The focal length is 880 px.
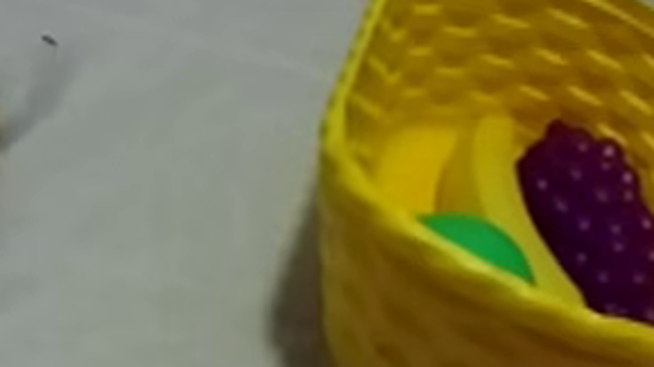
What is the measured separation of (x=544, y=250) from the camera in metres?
0.368

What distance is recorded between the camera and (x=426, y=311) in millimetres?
259

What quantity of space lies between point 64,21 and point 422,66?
0.195 metres

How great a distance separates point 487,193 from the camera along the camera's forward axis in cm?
38.4

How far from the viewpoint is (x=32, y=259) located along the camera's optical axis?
337 mm

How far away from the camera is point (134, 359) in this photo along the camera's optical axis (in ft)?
1.031

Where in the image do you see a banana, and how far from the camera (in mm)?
[453, 166], 406 mm

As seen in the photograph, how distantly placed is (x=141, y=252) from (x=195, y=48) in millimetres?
149

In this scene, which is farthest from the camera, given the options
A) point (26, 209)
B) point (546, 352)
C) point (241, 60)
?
point (241, 60)

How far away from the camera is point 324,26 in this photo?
0.506m

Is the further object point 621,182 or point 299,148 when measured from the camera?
point 299,148

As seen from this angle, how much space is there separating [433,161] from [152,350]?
173mm

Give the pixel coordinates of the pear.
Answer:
[474, 243]

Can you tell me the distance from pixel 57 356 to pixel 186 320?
0.053 meters

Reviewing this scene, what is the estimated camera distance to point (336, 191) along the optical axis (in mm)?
264

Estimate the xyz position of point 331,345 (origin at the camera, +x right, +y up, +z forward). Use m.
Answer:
(0.002, -0.059, 0.318)

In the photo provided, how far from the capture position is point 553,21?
1.354 ft

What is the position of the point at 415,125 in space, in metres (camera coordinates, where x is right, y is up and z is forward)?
(0.043, 0.029, 0.435)

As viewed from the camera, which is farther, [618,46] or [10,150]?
[618,46]
